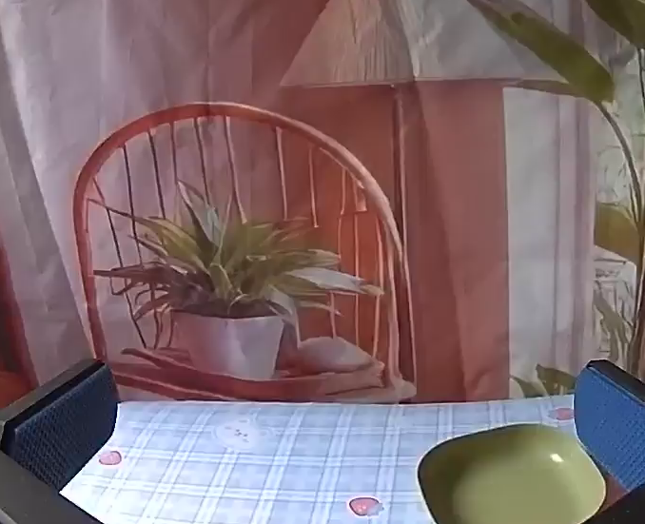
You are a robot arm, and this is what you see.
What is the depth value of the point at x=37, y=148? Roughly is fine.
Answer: About 32 in.
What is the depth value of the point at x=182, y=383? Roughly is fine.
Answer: About 36 in.
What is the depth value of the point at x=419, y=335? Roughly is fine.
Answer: About 32 in.
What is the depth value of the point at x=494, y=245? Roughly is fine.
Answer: About 30 in.
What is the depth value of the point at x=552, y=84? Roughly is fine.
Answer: About 26 in.
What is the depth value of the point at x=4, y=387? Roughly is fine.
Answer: About 39 in.
